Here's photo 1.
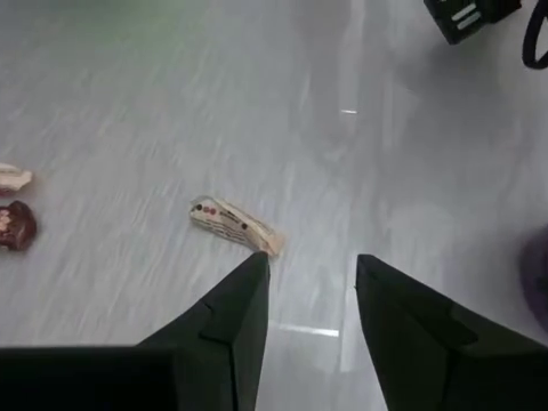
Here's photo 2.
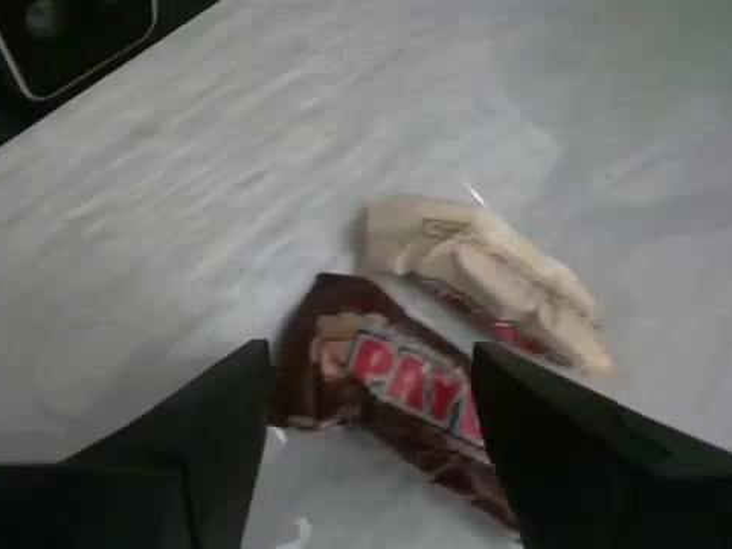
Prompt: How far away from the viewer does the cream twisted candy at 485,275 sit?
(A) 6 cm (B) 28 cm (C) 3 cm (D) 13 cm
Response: D

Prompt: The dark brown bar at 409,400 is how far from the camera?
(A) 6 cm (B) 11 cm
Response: B

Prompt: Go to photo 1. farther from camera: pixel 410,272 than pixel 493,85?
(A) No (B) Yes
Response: A

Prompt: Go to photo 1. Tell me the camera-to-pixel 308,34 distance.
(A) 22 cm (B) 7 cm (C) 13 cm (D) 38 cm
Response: D

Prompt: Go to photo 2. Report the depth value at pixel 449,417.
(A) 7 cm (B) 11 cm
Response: B

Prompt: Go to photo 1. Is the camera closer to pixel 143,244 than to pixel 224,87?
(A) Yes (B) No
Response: A

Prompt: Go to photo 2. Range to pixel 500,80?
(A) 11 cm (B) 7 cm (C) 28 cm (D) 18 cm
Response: D

